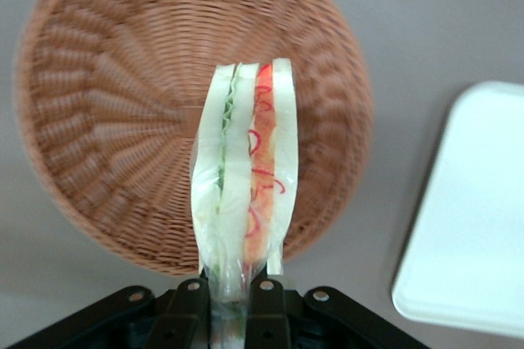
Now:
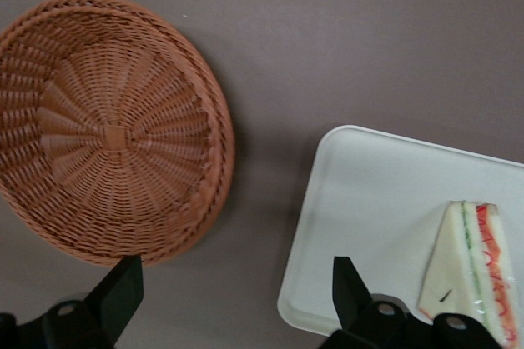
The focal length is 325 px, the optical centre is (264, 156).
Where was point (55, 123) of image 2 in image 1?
[112, 109]
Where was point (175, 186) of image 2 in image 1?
hidden
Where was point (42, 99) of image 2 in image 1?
[95, 79]
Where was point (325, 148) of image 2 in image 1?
[455, 114]
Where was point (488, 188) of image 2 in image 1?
out of view
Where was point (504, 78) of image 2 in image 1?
out of view
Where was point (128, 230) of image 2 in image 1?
hidden
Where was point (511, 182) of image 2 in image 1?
out of view
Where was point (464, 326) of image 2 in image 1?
on the gripper
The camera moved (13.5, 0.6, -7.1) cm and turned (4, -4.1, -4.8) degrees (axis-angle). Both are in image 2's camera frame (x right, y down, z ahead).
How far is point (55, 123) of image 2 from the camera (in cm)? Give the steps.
Match in image 1: (112, 109)
Lens distortion: small
Without the rotation = (112, 109) rotated by (-4, 4.1, 4.8) degrees = (144, 122)
Parallax in x = 144 - 55 = 89 px
Pixels from centre = 144 - 264 = -120 px
Depth = (focal length * move right - pixels from centre * move ahead) / parallax = (325 * 13.5 - (-120) * (-7.1)) / 89 = (4387.5 - 852) / 89 = 3535.5 / 89 = 39.7 cm
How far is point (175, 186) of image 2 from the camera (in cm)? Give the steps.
Match in image 1: hidden, so can't triangulate
Depth ~ 38.4 cm
